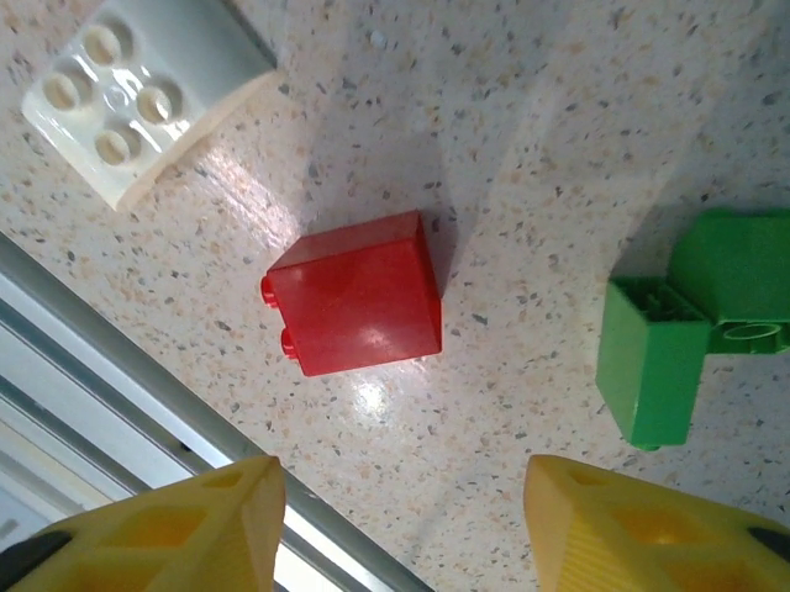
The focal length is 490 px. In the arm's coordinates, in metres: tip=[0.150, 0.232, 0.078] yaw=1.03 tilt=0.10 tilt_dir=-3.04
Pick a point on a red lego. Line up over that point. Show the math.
Red lego: at (354, 292)
Going straight down, the gripper lands at: (415, 327)
Offset right in the picture ~ -0.014 m
Offset up in the picture ~ 0.023 m
Picture right, in the arm's axes = (cos(yaw), sin(yaw)) = (cos(1.03), sin(1.03)) = (0.515, 0.857)
Picture up, in the arm's axes = (-sin(yaw), cos(yaw)) = (-0.857, 0.515)
Move = offset right * picture right + offset up * picture up = -0.014 * (0.515, 0.857) + 0.023 * (-0.857, 0.515) = (-0.027, 0.000) m
Goal = tip + move = (0.150, 0.232) + (-0.027, 0.000) = (0.123, 0.232) m
Distance to move = sqrt((-0.027)**2 + 0.000**2) = 0.027 m
Lined up before moving (within 0.02 m)? 0.027 >= 0.02, so no
